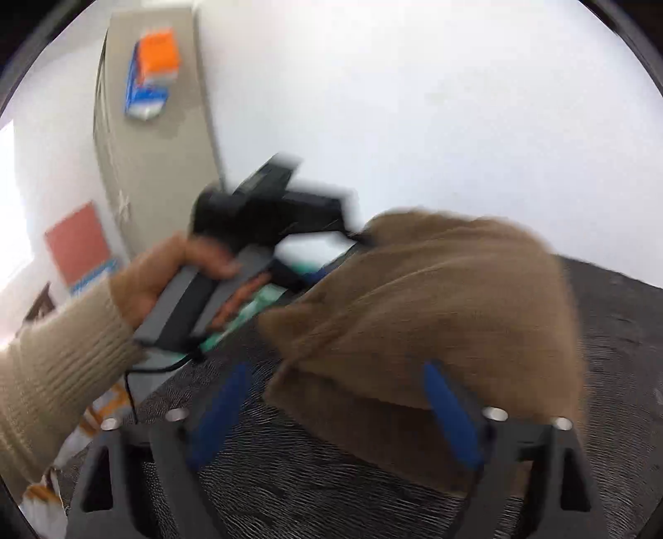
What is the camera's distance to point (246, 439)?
168 millimetres

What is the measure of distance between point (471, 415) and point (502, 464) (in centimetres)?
2.5

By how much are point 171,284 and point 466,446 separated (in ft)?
0.731

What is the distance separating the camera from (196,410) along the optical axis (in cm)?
7.0

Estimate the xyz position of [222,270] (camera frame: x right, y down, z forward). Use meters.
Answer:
(-0.093, -0.013, 0.200)

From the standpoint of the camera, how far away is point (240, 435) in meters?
0.171

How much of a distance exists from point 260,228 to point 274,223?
0.54 inches

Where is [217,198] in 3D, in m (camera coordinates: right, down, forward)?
(-0.102, -0.077, 0.202)

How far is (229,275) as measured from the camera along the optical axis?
0.674 feet

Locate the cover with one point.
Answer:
[613,332]

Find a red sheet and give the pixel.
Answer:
(79, 245)

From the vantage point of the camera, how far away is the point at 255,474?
144mm

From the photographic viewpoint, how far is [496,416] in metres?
0.063

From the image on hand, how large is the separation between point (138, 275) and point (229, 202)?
10.3 centimetres

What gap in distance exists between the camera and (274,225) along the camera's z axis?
0.220 m

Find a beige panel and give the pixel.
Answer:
(153,125)

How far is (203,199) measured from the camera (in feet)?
0.659
